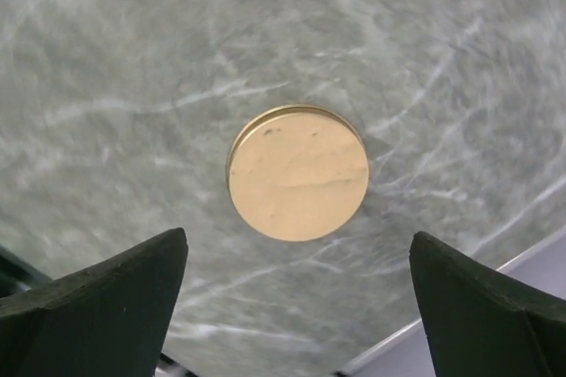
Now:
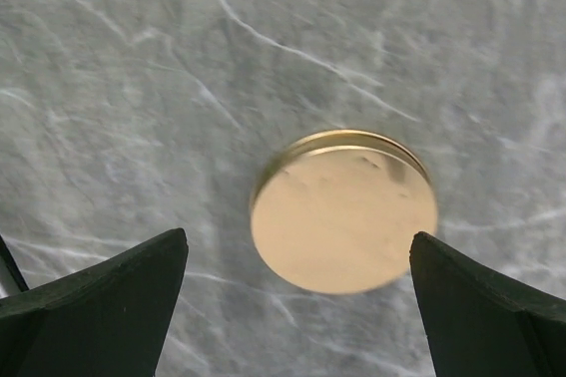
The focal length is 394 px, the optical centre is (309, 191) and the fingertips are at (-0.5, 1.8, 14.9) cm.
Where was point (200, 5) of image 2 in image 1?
[118, 118]
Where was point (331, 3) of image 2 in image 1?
[180, 62]
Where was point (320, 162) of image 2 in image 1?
[245, 151]
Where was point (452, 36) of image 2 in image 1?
[259, 22]
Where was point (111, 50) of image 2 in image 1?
[97, 175]
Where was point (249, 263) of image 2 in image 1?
[272, 247]
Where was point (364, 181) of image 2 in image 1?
[283, 142]
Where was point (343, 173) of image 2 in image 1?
[265, 148]
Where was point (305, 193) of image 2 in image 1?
[256, 178]
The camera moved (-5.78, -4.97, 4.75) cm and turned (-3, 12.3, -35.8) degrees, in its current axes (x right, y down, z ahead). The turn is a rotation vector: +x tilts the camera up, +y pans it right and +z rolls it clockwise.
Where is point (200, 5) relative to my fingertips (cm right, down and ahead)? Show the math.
Match in image 1: (118, 118)
Lens distortion: small
Corrected for the turn = (118, 118) rotated by (3, -12.3, 35.8) degrees = (103, -53)
Shift in x = 103 - 200 = -97 px
Pixels from centre = 103 - 309 = -206 px
Depth = (focal length · move right - pixels from centre · move ahead) / shift = (394 · (-5.78) - (-206) · 4.75) / (-97) = (-2277.32 - (-978.5)) / (-97) = -1298.82 / (-97) = 13.4 cm
Right of the camera = (x - centre x) · depth / focal length = (200 - 309) · 13.4 / 394 = -3.7 cm
Down from the camera = (y - centre y) · depth / focal length = (5 - 191) · 13.4 / 394 = -6.3 cm
From the fingertips = (right, down, depth) - fingertips = (-3.7, -6.3, 13.4) - (-0.5, 1.8, 14.9) = (-3.2, -8.1, -1.5) cm
Is that point where the fingertips would close? no
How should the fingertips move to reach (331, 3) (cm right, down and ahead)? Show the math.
Match in image 1: (180, 62)
Lens distortion: small
Corrected for the turn = (180, 62) rotated by (3, -12.3, 35.8) degrees = (201, -54)
Shift in x = 201 - 331 = -130 px
Pixels from centre = 201 - 309 = -108 px
Depth = (focal length · move right - pixels from centre · move ahead) / shift = (394 · (-5.78) - (-108) · 4.75) / (-130) = (-2277.32 - (-513)) / (-130) = -1764.32 / (-130) = 13.6 cm
Right of the camera = (x - centre x) · depth / focal length = (331 - 309) · 13.6 / 394 = 0.8 cm
Down from the camera = (y - centre y) · depth / focal length = (3 - 191) · 13.6 / 394 = -6.5 cm
From the fingertips = (right, down, depth) - fingertips = (0.8, -6.5, 13.6) - (-0.5, 1.8, 14.9) = (1.3, -8.3, -1.3) cm
Is that point where the fingertips would close? no
